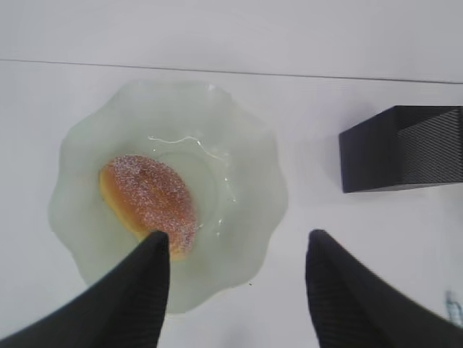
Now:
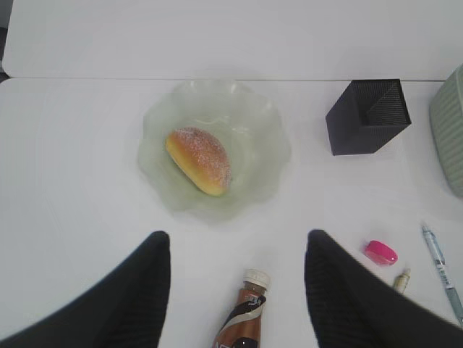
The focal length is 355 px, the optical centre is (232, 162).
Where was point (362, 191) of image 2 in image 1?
[380, 246]
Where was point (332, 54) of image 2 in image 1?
[355, 37]
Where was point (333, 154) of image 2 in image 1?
[345, 190]
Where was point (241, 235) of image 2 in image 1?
[210, 312]
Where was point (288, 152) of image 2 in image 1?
[285, 204]
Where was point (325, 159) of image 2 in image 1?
[333, 198]
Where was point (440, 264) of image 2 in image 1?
out of view
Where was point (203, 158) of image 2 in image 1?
[155, 217]
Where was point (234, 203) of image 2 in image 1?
[201, 268]
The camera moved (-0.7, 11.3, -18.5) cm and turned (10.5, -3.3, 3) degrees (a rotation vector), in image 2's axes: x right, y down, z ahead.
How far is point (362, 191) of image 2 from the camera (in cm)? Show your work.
Match in image 1: (380, 246)
Lens distortion: small
Corrected for the turn = (380, 246) rotated by (-10.5, 3.3, -3) degrees = (421, 313)
Parallax in y = 313 - 191 = 122 px
Pixels from centre = 313 - 162 = 151 px
Depth = (focal length * move down - pixels from centre * move ahead) / parallax = (355 * 11.3 - 151 * (-18.5)) / 122 = (4011.5 - (-2793.5)) / 122 = 6805 / 122 = 55.8 cm
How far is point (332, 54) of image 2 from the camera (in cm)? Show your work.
Match in image 1: (355, 37)
Lens distortion: small
Corrected for the turn = (355, 37) rotated by (-10.5, 3.3, -3) degrees = (367, 98)
Parallax in y = 98 - 54 = 44 px
Pixels from centre = 98 - 162 = -64 px
Depth = (focal length * move down - pixels from centre * move ahead) / parallax = (355 * 11.3 - (-64) * (-18.5)) / 44 = (4011.5 - 1184) / 44 = 2827.5 / 44 = 64.3 cm
